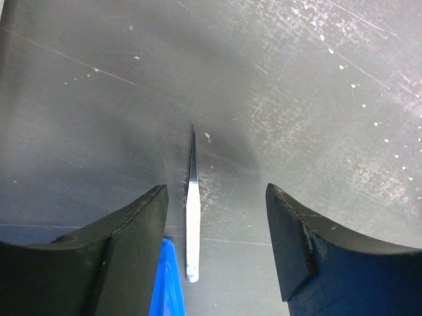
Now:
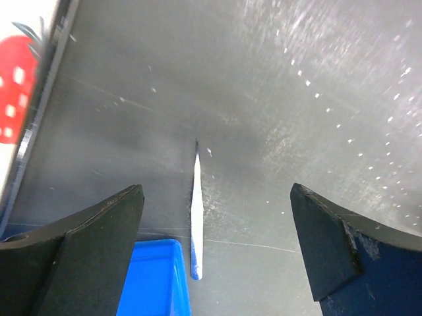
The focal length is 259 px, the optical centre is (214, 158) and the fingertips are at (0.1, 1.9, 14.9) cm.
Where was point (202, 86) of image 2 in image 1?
[199, 51]
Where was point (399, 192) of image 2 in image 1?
out of view
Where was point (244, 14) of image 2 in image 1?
out of view
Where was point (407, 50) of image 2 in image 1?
out of view
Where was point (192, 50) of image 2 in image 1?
out of view
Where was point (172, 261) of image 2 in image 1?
[164, 264]
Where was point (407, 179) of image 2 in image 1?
out of view
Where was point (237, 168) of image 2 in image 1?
[240, 156]
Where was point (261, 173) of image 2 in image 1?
[268, 163]
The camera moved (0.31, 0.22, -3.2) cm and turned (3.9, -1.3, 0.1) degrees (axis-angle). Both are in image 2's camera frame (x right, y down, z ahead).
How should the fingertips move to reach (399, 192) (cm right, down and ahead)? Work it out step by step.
Same point in image 1: out of view, so can't triangulate
Depth by eye: about 20.4 cm
Right of the camera: about 14.8 cm
Down from the camera: about 2.7 cm
From the fingertips = (right, down, depth) - fingertips = (14.8, 2.7, 20.4) - (0.1, 1.9, 14.9) = (14.7, 0.8, 5.5) cm
Is that point where the fingertips would close? no
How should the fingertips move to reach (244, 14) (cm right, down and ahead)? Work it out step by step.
Same point in image 1: out of view, so can't triangulate
Depth by eye: about 15.0 cm
Right of the camera: about 1.8 cm
Down from the camera: about -8.5 cm
From the fingertips = (right, down, depth) - fingertips = (1.8, -8.5, 15.0) - (0.1, 1.9, 14.9) = (1.7, -10.4, 0.1) cm
Is that point where the fingertips would close? no
